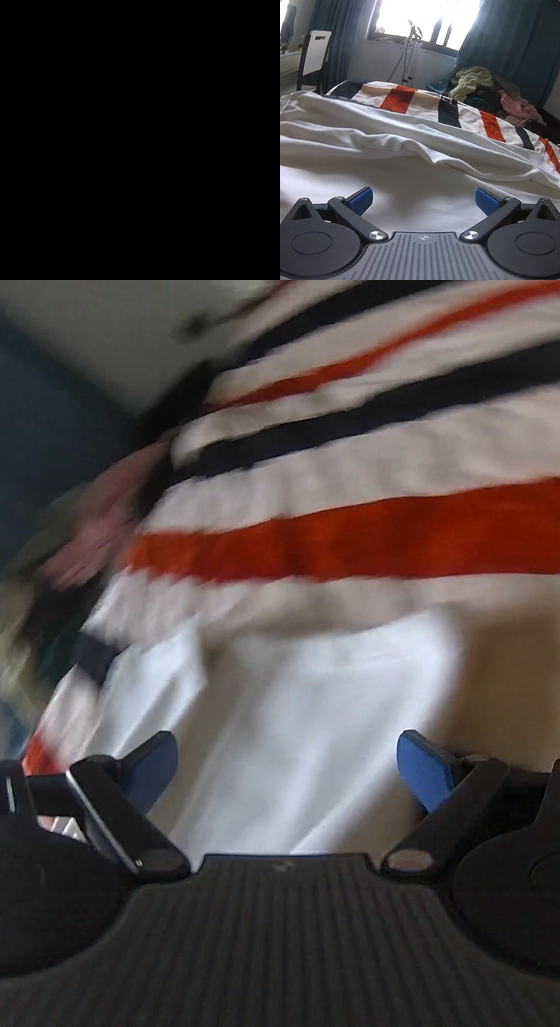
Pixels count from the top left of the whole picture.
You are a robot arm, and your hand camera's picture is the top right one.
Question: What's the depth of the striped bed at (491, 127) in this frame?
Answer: 67.1 cm

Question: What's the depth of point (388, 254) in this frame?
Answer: 4.7 cm

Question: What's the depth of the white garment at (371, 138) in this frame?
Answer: 28.5 cm

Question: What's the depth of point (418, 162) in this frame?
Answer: 30.7 cm

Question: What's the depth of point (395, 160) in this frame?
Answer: 29.9 cm

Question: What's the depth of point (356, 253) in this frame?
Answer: 4.5 cm

